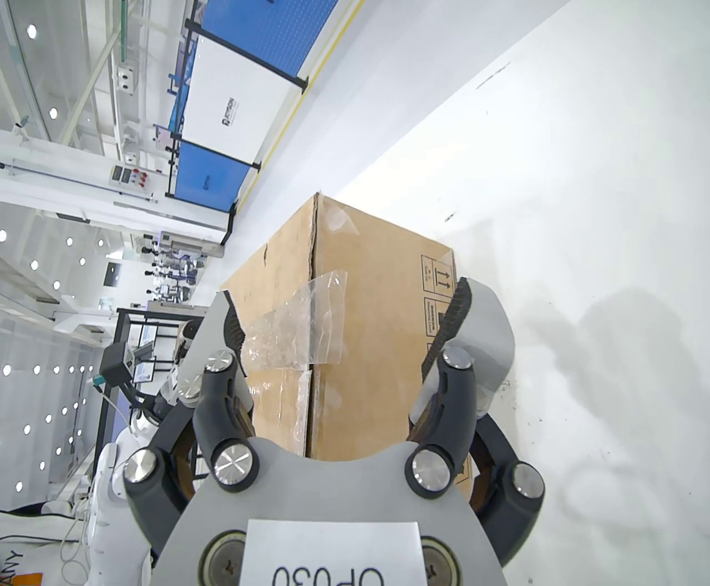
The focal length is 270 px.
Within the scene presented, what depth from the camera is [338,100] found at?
77.42 inches

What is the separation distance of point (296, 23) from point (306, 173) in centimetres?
130.2

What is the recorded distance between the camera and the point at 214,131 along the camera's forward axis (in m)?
3.144

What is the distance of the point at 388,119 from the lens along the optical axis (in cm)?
141.8

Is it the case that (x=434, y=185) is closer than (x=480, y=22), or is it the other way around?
(x=434, y=185)

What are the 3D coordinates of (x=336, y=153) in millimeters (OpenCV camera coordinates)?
(-25, -924, 1869)

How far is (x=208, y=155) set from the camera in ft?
11.177

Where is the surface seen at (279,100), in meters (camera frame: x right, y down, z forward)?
(-0.643, -1.981, 2.817)

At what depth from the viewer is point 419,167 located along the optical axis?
33.4cm

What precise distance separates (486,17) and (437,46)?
0.809 ft

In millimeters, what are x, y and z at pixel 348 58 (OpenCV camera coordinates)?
(75, -1707, 1932)

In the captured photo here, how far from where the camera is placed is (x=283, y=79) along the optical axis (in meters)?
2.610

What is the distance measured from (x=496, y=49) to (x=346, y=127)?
1052 mm

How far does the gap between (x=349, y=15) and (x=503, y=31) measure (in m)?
1.832

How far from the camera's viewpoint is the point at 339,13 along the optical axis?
2.092 metres

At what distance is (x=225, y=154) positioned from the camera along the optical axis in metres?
3.431

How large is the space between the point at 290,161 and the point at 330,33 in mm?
1161

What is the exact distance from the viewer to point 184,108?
2.845m

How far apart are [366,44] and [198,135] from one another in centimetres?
239.9
